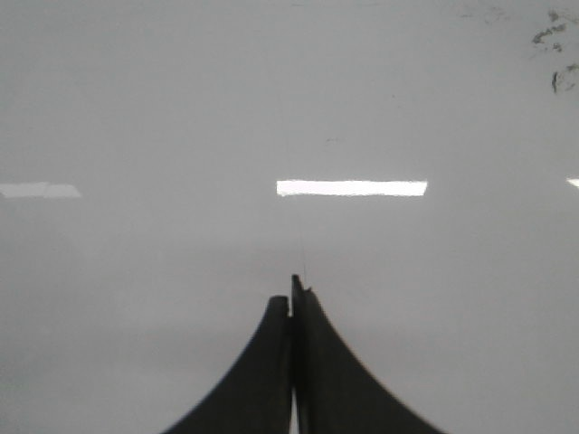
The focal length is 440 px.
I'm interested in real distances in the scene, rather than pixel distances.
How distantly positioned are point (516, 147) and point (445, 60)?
78 mm

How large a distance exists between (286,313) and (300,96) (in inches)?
9.41

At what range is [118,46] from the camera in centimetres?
33.0

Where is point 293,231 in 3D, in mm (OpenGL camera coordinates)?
(5, -18, -307)

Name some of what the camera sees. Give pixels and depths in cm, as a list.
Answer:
- whiteboard [137, 108]: 32.7 cm

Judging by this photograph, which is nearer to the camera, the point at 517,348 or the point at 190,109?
the point at 517,348

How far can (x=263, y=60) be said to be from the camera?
0.32m

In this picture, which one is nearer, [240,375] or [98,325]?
[240,375]

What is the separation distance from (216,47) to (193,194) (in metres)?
0.11

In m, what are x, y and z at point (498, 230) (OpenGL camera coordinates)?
(0.139, -0.015, -0.295)

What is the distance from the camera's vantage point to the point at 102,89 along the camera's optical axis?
1.082 ft

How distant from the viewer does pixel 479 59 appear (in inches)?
12.42

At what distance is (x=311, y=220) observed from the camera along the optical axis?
306 millimetres

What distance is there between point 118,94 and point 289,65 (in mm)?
128

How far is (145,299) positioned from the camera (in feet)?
1.02

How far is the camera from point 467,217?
0.30 m

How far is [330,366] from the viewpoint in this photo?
7.9cm
